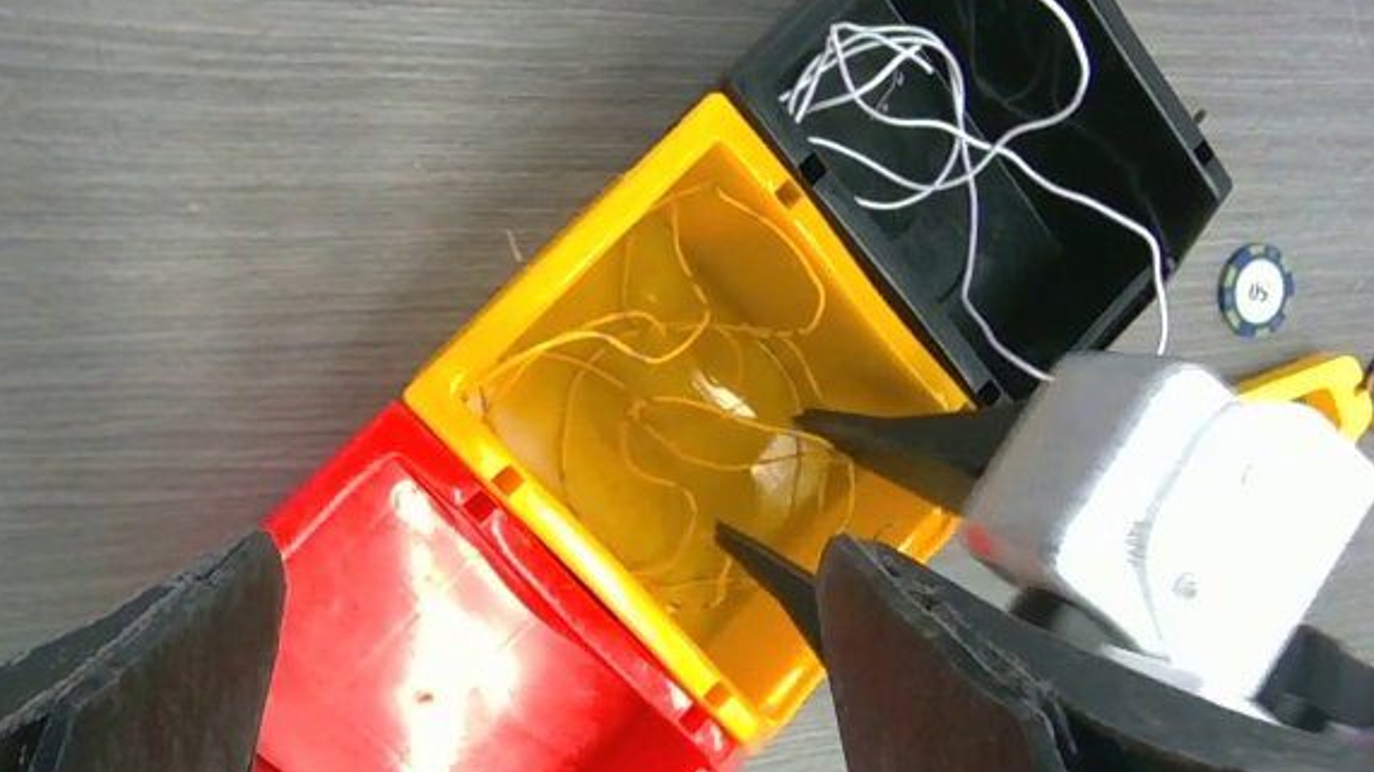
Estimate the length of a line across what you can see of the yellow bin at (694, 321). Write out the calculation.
True span ≈ 11.8 cm
Opposite edges: (575, 571), (870, 285)
Apparent span = √((870 - 575)² + (571 - 285)²) = 411 px
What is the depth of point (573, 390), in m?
0.35
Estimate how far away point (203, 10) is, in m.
0.31
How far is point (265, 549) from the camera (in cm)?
13.9
